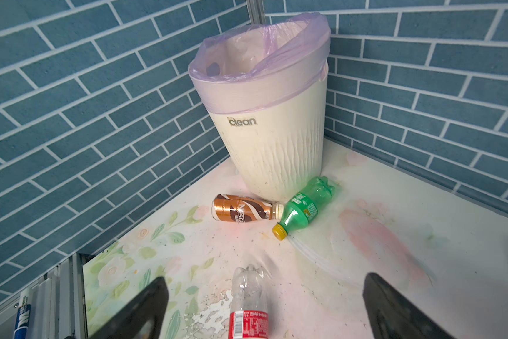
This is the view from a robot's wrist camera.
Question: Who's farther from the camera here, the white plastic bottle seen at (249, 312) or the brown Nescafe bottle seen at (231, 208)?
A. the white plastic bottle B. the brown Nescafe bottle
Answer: B.

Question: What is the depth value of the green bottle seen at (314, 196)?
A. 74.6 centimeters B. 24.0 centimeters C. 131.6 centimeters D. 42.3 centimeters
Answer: D.

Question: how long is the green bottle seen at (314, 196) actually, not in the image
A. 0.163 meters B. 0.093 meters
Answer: A.

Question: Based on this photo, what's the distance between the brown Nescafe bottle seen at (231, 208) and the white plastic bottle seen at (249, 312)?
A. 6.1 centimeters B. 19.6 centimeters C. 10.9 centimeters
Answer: B.

